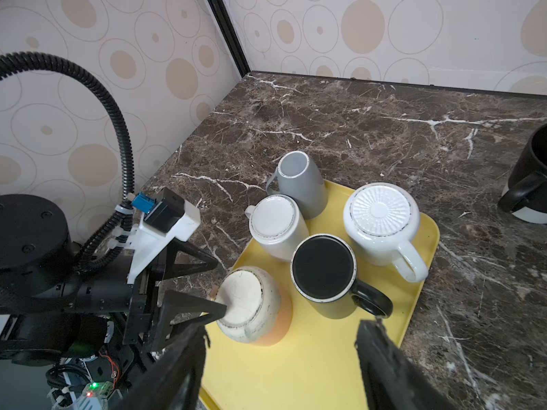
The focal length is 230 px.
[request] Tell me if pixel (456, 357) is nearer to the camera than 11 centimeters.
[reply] No
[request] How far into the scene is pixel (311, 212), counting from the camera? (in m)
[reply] 0.405 meters
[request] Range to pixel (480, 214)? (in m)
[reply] 0.331 meters
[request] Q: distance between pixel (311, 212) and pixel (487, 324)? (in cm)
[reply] 26.3 centimeters
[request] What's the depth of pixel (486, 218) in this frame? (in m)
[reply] 0.326 meters
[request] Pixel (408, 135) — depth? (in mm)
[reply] 443 millimeters
